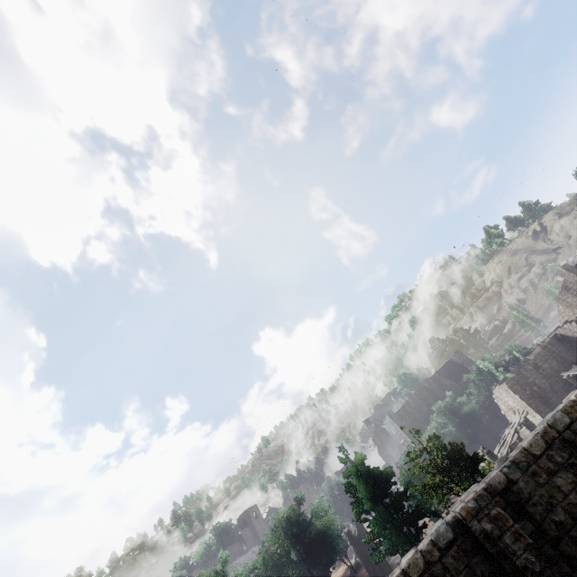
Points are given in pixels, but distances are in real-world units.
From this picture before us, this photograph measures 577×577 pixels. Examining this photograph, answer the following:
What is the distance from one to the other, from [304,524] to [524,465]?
35020mm

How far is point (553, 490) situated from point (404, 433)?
4976cm

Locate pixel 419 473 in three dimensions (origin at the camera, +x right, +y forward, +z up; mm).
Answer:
(6927, 15234, -9783)

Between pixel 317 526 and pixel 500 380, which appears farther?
pixel 500 380

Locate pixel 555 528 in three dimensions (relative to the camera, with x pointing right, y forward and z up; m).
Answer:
(7.43, 8.02, -6.68)

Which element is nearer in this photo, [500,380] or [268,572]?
[268,572]

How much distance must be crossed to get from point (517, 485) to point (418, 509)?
1570cm

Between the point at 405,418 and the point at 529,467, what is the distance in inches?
1978

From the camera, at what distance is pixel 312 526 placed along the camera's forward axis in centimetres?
3453

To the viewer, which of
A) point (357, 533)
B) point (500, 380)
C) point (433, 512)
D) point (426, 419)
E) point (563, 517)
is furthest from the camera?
point (426, 419)

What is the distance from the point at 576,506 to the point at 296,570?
3591cm

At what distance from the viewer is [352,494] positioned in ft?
76.4

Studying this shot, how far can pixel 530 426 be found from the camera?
27.8 m

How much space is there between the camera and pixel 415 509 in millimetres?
20734

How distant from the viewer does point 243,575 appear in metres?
29.8

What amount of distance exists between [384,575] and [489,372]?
103 feet

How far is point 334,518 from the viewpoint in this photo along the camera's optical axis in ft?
114

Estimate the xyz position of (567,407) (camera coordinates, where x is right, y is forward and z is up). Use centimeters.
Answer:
(911, 942, -390)

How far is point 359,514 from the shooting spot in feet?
74.5

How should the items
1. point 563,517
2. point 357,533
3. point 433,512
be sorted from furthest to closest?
point 357,533
point 433,512
point 563,517

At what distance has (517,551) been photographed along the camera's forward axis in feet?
25.0

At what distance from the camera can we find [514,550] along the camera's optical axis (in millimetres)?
7664

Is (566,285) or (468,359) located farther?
(468,359)
